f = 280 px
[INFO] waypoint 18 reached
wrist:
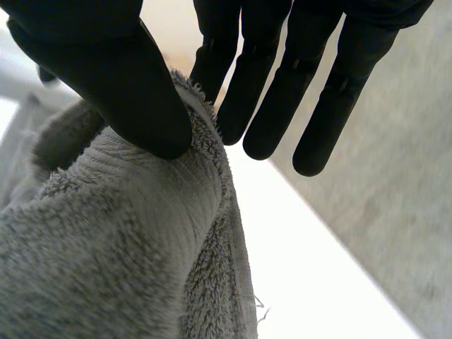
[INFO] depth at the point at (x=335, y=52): 74.3 centimetres.
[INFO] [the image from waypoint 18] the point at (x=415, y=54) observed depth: 61.0 centimetres.
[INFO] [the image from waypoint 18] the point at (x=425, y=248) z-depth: 54.6 centimetres.
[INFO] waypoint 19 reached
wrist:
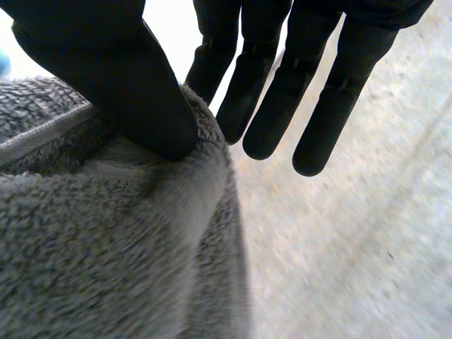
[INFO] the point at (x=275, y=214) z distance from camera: 78.4 centimetres.
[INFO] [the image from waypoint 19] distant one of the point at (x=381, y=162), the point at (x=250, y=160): The point at (x=250, y=160).
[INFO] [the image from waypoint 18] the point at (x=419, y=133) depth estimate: 58.3 centimetres.
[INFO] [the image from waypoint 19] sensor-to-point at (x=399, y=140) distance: 68.4 centimetres.
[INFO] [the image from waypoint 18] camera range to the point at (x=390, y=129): 62.3 centimetres.
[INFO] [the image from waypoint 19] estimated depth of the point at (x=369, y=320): 56.7 centimetres.
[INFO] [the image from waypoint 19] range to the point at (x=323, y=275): 65.0 centimetres.
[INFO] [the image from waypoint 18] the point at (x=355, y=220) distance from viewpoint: 64.5 centimetres.
